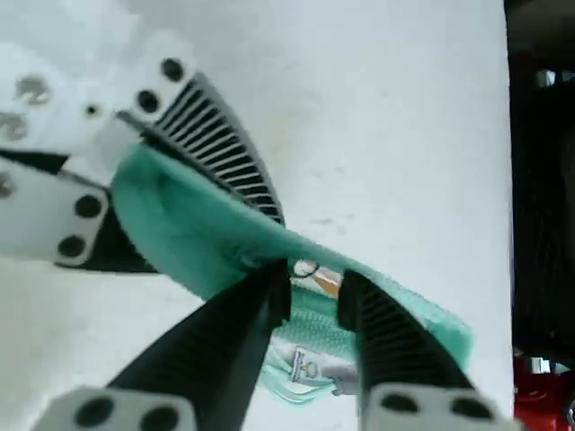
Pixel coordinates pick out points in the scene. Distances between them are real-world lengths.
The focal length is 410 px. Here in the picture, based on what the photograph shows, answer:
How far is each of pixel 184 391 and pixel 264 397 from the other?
10.31 inches

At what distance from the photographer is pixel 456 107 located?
34.7 cm

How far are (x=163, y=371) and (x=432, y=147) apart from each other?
313mm

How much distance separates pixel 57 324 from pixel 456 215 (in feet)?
1.06

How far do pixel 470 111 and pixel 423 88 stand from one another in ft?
0.18

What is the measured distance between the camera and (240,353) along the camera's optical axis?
0.09 metres

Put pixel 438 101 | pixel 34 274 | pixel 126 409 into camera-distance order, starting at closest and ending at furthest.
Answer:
pixel 126 409 → pixel 34 274 → pixel 438 101

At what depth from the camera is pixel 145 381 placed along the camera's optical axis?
0.263 feet

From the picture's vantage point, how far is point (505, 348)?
41.5cm

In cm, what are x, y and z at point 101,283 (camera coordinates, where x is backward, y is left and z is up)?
(-26.1, 11.5, -4.7)

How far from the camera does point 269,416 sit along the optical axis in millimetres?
322

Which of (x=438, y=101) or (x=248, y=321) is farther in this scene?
(x=438, y=101)

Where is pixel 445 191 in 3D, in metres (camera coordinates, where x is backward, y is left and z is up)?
(-0.356, -0.142, 0.015)

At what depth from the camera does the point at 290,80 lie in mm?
289

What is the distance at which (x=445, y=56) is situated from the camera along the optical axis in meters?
0.34

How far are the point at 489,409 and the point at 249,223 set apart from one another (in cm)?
8.9

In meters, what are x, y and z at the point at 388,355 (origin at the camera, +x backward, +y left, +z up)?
(-0.093, -0.024, -0.033)

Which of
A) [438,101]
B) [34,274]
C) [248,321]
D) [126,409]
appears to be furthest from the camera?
[438,101]

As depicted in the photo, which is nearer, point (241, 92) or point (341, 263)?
point (341, 263)

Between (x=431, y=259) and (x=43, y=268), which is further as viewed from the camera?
(x=431, y=259)

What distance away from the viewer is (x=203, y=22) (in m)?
0.26

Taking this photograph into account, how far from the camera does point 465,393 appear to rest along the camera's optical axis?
0.08m

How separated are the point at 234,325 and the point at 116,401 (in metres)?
0.03
